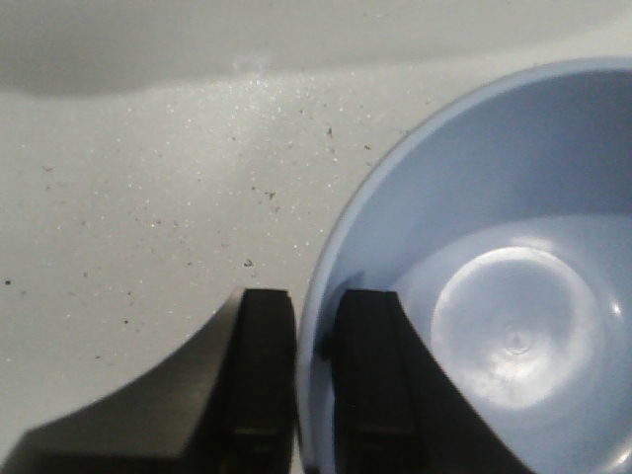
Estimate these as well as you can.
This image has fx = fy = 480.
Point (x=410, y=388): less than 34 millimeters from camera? no
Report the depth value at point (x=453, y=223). around 13.9 centimeters
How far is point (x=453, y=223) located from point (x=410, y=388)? around 6.8 centimeters
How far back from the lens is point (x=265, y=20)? around 16.0 centimeters
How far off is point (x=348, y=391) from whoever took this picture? around 8.1 centimeters
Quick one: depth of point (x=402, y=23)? around 16.0 centimeters
